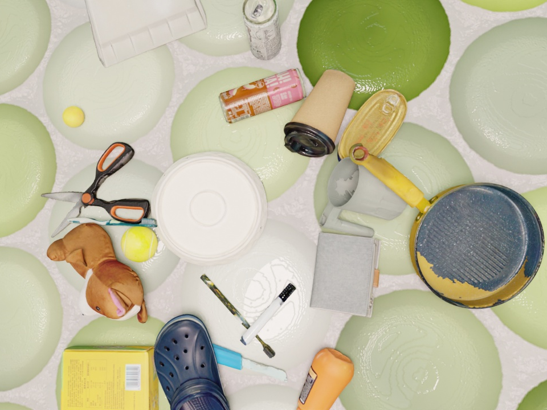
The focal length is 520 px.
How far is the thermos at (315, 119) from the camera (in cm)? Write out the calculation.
Edge pixels: (332, 69), (303, 155)
True span parallel to the image plane: about 15.5 cm
Apparent span = sqrt((332 - 303)^2 + (155 - 69)^2) = 91 px
Distance = focal length * true span / apparent span = 520 * 15.5 / 91 = 88.6 cm
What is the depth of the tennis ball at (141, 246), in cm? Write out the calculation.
Edge pixels: (120, 243), (158, 243)
True span parallel to the image plane: about 6.7 cm
Apparent span = 158 - 120 = 38 px
Distance = focal length * true span / apparent span = 520 * 6.7 / 38 = 91.7 cm
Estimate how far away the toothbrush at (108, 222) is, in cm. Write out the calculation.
Edge pixels: (68, 219), (156, 223)
True span parallel to the image plane: about 15.7 cm
Apparent span = sqrt((156 - 68)^2 + (223 - 219)^2) = 88 px
Distance = focal length * true span / apparent span = 520 * 15.7 / 88 = 92.8 cm
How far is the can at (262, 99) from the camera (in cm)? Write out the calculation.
Edge pixels: (221, 109), (302, 82)
True span parallel to the image plane: about 15.1 cm
Apparent span = sqrt((302 - 221)^2 + (109 - 82)^2) = 85 px
Distance = focal length * true span / apparent span = 520 * 15.1 / 85 = 92.4 cm
